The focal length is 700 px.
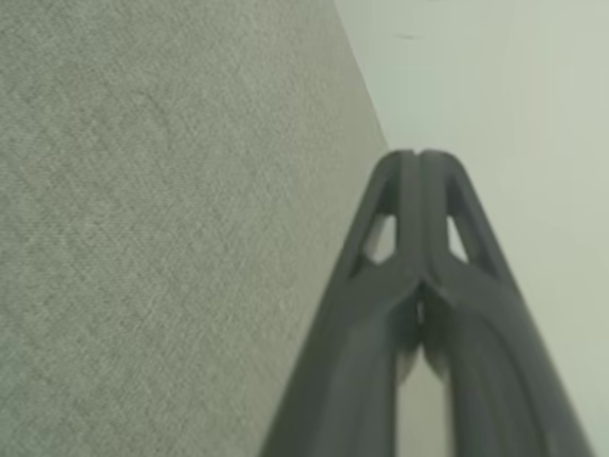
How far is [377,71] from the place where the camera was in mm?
669

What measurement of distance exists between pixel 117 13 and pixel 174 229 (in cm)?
7.1

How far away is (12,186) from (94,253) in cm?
3.2

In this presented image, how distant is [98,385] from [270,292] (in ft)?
0.32

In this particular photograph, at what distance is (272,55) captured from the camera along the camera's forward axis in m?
0.33

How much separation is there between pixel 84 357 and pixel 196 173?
0.08m

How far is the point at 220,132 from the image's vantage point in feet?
0.88

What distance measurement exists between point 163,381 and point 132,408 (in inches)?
0.56

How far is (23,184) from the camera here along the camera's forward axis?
0.599 ft

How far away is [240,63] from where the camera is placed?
29.4 cm

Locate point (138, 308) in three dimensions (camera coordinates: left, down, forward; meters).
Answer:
(0.049, 0.023, 0.218)

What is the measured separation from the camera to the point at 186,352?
23.6 centimetres

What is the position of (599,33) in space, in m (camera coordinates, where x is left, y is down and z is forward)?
(-0.274, -0.180, 0.603)

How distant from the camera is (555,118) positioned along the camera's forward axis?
66.8 centimetres

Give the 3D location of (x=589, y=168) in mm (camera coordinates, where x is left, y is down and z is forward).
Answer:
(-298, -62, 695)

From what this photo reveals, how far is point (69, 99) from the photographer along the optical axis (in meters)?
0.20

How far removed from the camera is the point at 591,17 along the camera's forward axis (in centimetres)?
59.4
